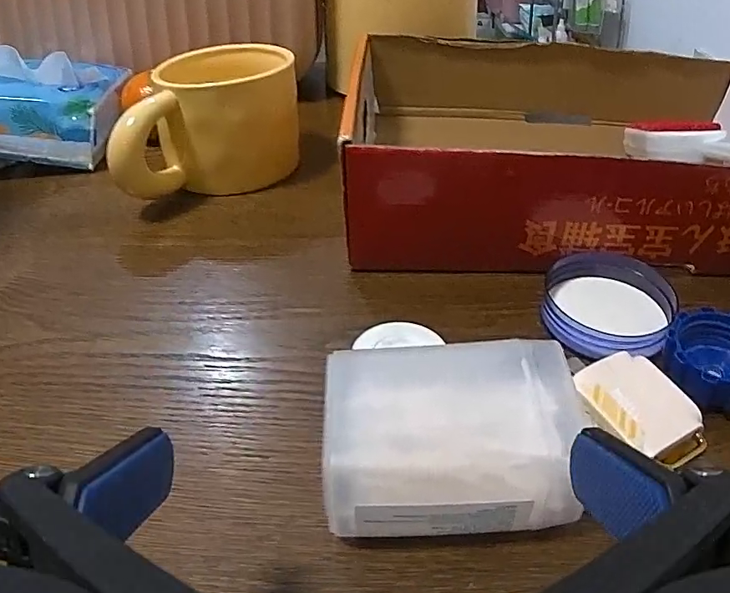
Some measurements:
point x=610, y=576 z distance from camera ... 6.7 cm.
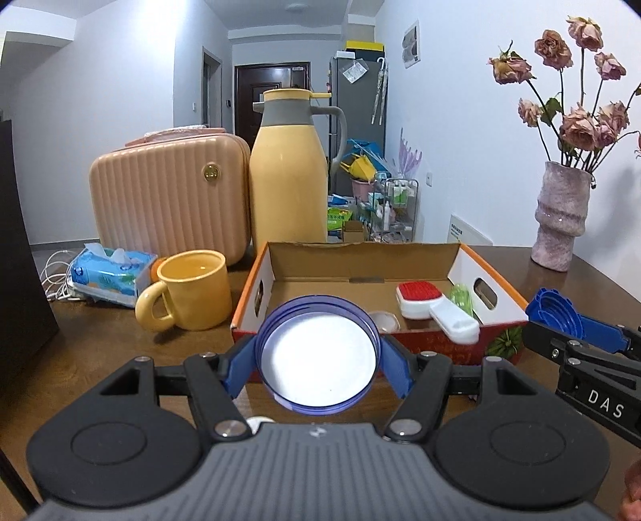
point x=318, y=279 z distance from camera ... 48.6 cm.
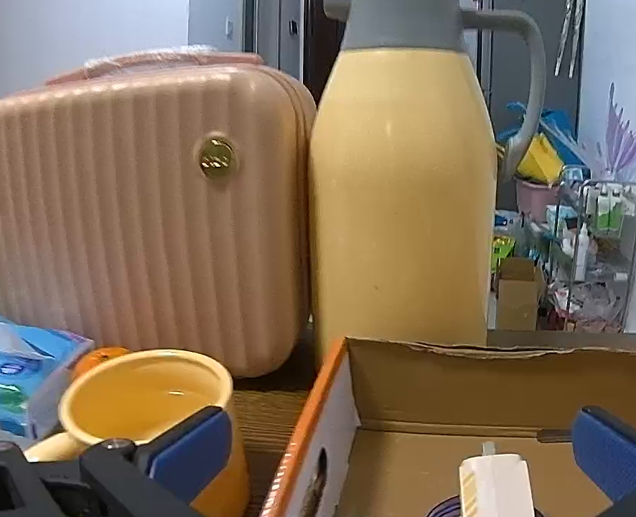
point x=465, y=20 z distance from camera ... 34.5 cm.
